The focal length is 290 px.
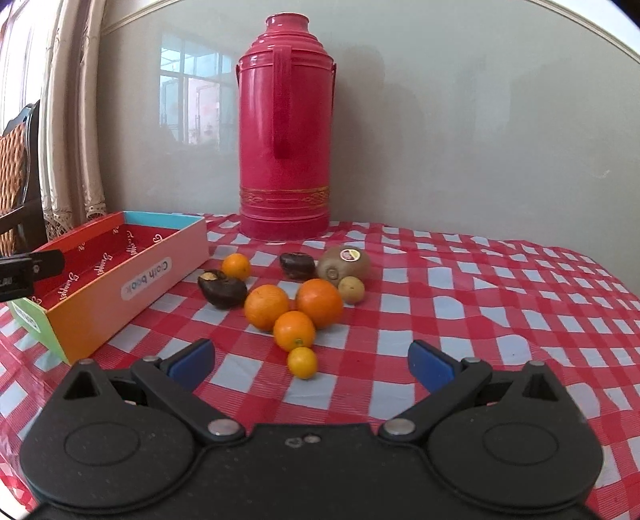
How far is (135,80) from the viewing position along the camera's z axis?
521 millimetres

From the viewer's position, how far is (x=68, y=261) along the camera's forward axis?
29.7cm

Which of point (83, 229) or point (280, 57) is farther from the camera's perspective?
point (83, 229)

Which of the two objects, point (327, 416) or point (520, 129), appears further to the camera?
point (520, 129)

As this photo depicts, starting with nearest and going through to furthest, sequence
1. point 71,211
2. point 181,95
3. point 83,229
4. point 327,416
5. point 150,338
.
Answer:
point 327,416 → point 150,338 → point 83,229 → point 181,95 → point 71,211

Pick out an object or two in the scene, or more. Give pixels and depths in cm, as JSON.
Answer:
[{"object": "colourful open box", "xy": [120, 276], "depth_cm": 22.6}, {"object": "kiwi", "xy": [344, 262], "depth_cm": 29.4}, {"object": "tall red thermos", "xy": [286, 128], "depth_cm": 35.3}, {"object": "tablecloth", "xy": [500, 320], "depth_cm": 25.8}, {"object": "small tan fruit", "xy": [351, 290], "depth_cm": 27.8}, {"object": "small yellow fruit", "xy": [303, 362], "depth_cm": 19.4}]

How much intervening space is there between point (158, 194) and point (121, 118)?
24.3 cm

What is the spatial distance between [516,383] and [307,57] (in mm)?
419

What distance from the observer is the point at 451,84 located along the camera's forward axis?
0.410 m

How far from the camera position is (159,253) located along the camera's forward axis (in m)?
0.277

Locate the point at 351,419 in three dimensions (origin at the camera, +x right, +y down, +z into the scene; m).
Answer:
(0.024, 0.092, 0.168)

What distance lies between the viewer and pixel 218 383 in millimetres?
192

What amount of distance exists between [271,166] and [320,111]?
0.351 feet

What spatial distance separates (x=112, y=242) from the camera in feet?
1.227

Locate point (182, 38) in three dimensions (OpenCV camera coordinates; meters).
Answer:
(-0.288, -0.519, 0.462)

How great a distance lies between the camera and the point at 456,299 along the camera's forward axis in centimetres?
29.0

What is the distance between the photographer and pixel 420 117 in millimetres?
451

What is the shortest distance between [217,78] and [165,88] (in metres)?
0.143
